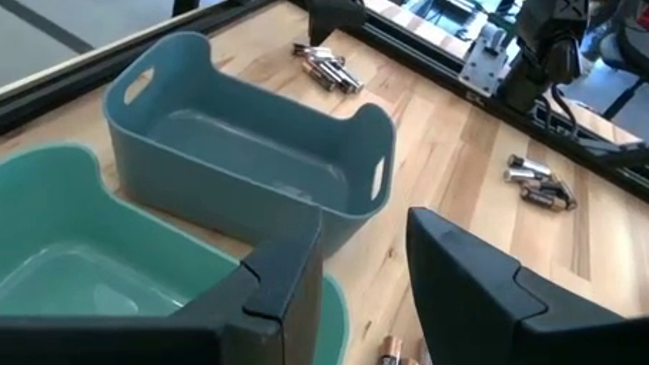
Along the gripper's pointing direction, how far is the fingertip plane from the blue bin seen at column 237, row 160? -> ~28.6 cm.
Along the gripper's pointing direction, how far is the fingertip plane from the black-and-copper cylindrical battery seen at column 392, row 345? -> ~15.9 cm.
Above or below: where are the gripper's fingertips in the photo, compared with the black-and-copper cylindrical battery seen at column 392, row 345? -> Above.
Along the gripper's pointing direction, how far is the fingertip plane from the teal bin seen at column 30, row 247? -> ~15.1 cm.
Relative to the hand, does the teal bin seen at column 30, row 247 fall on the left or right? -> Left.
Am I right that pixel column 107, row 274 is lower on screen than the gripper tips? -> Yes.
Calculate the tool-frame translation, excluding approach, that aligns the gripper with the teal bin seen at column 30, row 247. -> Left: 19.5 cm, down: 9.9 cm.
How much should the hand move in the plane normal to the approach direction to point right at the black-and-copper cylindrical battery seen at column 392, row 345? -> Right: 3.7 cm, down: 18.2 cm.
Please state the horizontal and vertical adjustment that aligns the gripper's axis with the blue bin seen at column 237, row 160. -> Left: 8.9 cm, down: 9.2 cm.
